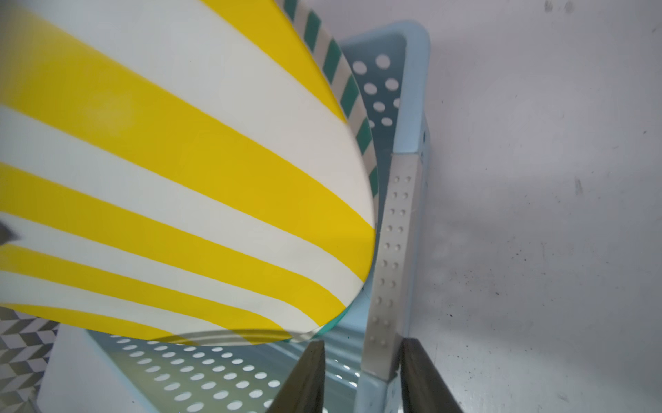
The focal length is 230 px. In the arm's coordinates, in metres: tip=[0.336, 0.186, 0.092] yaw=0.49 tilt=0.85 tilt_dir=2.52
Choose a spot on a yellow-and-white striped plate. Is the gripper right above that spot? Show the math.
Yellow-and-white striped plate: at (179, 179)
Going straight down, the gripper lands at: (340, 343)
Error right in the picture: about -0.043 m
Error up in the picture: about 0.057 m
Picture right, in the arm's axes = (cos(yaw), sin(yaw)) = (cos(0.49), sin(0.49)) = (0.882, 0.471)
Picture up, in the arm's axes = (-sin(yaw), cos(yaw)) = (-0.471, 0.882)
Move = error right * picture right + error up * picture up = -0.043 * (0.882, 0.471) + 0.057 * (-0.471, 0.882) = (-0.065, 0.030) m
Goal = tip + move = (0.336, 0.186) + (-0.065, 0.030) = (0.271, 0.216) m
Distance to move = sqrt((-0.065)^2 + 0.030^2) = 0.072 m
Lined up (within 0.02 m)? 0.072 >= 0.02, so no
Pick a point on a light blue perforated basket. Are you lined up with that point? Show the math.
Light blue perforated basket: at (415, 89)
Going straight down, the gripper lands at: (340, 343)
Error right in the picture: about 0.038 m
Error up in the picture: about 0.097 m
Picture right, in the arm's axes = (cos(yaw), sin(yaw)) = (cos(0.49), sin(0.49)) = (0.882, 0.471)
Picture up, in the arm's axes = (-sin(yaw), cos(yaw)) = (-0.471, 0.882)
Move = error right * picture right + error up * picture up = 0.038 * (0.882, 0.471) + 0.097 * (-0.471, 0.882) = (-0.012, 0.103) m
Goal = tip + move = (0.336, 0.186) + (-0.012, 0.103) = (0.324, 0.289) m
Distance to move = sqrt((-0.012)^2 + 0.103^2) = 0.104 m
Lined up (within 0.02 m)? 0.104 >= 0.02, so no
